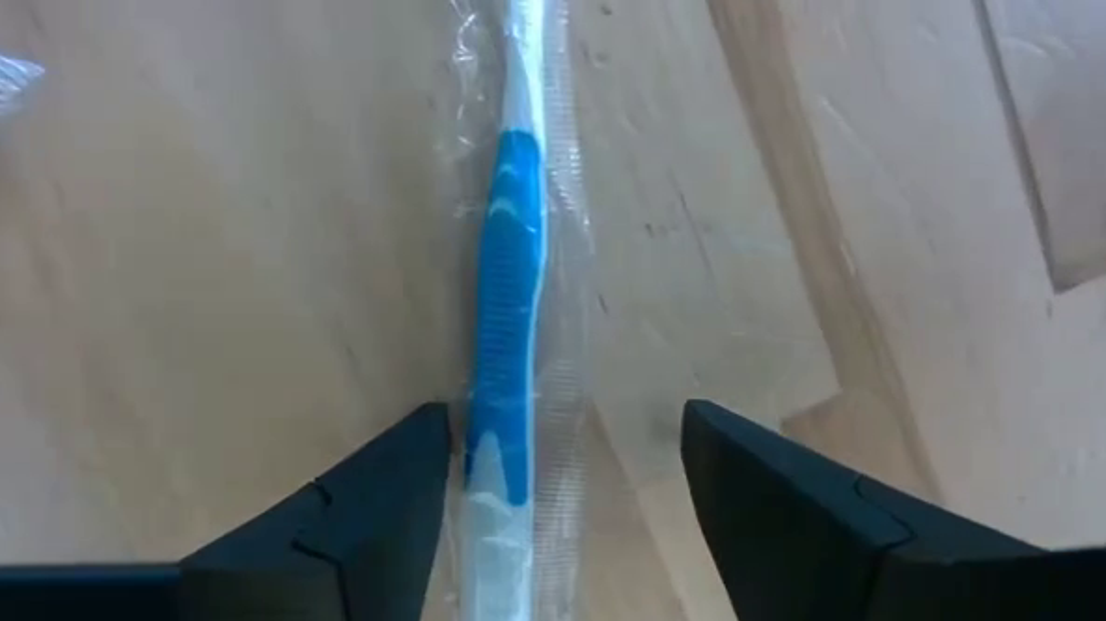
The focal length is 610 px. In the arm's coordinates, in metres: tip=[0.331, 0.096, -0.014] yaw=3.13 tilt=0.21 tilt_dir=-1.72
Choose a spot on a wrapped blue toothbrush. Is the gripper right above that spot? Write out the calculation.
Wrapped blue toothbrush: pixel (506, 336)
Spot straight below the gripper: (577, 432)
Gap right in the picture ≈ -0.012 m
Gap up in the picture ≈ 0.019 m
Picture right, in the arm's axes = (cos(yaw), sin(yaw)) = (cos(3.13), sin(3.13)) = (-1.000, 0.012)
Picture up, in the arm's axes = (-sin(yaw), cos(yaw)) = (-0.012, -1.000)
Move = gap right × picture right + gap up × picture up = -0.012 × (-1.000, 0.012) + 0.019 × (-0.012, -1.000) = (0.012, -0.019) m
New position = tip + move = (0.331, 0.096) + (0.012, -0.019) = (0.343, 0.077) m
Distance to move = √(0.012² + (-0.019)²) = 0.022 m
Lined up (within 0.02 m)? 0.022 ≥ 0.02, so no
